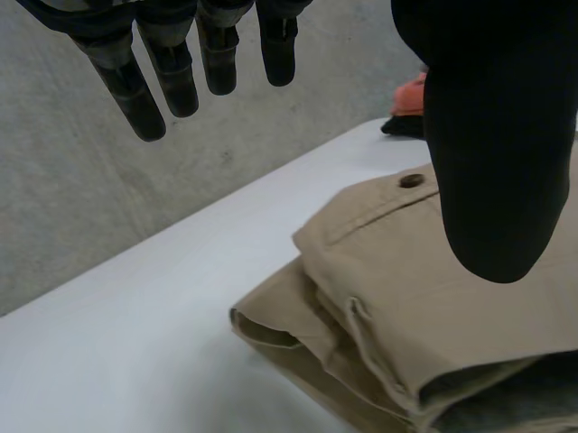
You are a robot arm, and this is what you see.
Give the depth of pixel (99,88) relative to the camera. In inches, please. ~21.8 inches
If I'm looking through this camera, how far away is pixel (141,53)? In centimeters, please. ~57.6 centimeters
